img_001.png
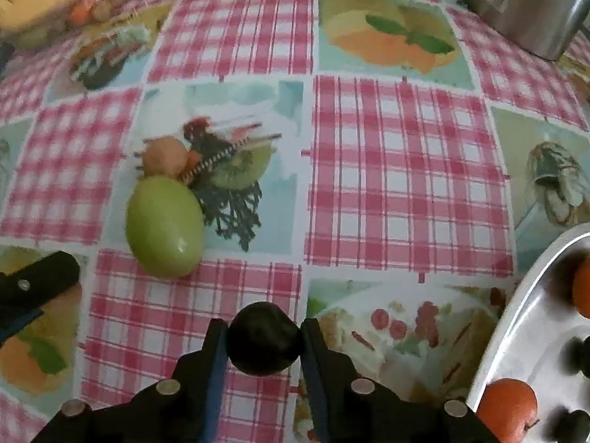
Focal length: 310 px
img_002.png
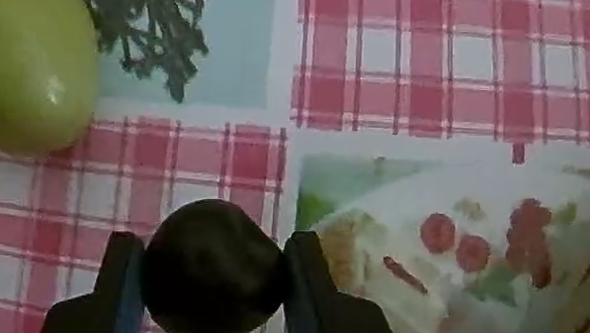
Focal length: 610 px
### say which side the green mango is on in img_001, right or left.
Left.

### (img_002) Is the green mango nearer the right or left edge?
Left.

